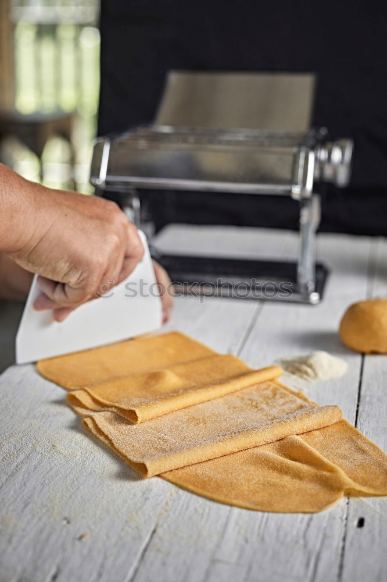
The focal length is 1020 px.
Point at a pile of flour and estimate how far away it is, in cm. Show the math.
Pixel: (315, 366)
Opposite edges: (280, 365), (347, 366)
Apparent size = sqrt((347 - 280)**2 + (366 - 365)**2) = 67 px
Actual size ~ 4.6 cm
Distance = focal length * actual size / apparent size = 1020 * 4.6 / 67 = 70.0 cm
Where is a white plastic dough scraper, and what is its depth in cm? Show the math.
Pixel: (93, 317)
Opposite edges: (16, 347), (158, 291)
Apparent size = sqrt((158 - 16)**2 + (347 - 291)**2) = 153 px
Actual size ~ 11.1 cm
Distance = focal length * actual size / apparent size = 1020 * 11.1 / 153 = 74.0 cm
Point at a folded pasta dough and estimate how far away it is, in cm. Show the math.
Pixel: (210, 428)
Opposite edges: (106, 442), (336, 407)
Apparent size = sqrt((336 - 106)**2 + (442 - 407)**2) = 233 px
Actual size ~ 14.0 cm
Distance = focal length * actual size / apparent size = 1020 * 14.0 / 233 = 61.3 cm
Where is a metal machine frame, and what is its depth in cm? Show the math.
Pixel: (232, 153)
Opposite edges: (97, 139), (346, 184)
Apparent size = sqrt((346 - 97)**2 + (184 - 139)**2) = 253 px
Actual size ~ 21.4 cm
Distance = focal length * actual size / apparent size = 1020 * 21.4 / 253 = 86.3 cm
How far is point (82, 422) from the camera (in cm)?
62.5
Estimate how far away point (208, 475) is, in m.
0.573
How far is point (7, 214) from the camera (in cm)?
65.0
